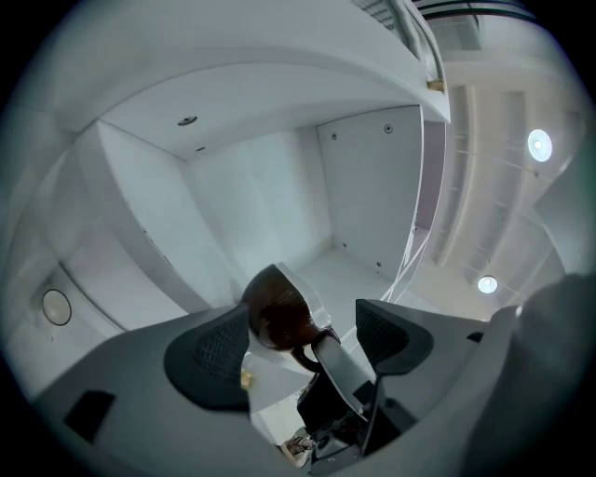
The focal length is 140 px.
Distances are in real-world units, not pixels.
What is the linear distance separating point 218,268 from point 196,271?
55 mm

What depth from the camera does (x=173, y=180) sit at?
200 millimetres

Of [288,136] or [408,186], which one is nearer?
[408,186]

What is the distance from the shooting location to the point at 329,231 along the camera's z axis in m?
0.471

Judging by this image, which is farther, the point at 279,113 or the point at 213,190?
the point at 213,190

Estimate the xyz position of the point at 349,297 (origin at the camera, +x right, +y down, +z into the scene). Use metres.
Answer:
(0.131, 0.158, 0.337)

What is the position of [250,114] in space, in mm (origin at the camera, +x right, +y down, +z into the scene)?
(-51, -129, 115)

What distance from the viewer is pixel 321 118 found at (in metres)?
0.223

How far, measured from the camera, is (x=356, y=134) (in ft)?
0.769

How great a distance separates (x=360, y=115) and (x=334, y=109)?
0.256ft

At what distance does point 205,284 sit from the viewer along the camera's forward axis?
311mm

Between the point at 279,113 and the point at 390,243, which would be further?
the point at 390,243

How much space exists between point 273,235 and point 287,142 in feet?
0.758

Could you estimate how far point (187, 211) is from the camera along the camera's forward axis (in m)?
0.236

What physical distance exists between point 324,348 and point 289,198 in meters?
0.314

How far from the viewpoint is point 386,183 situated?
9.47 inches

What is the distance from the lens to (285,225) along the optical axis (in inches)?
14.67
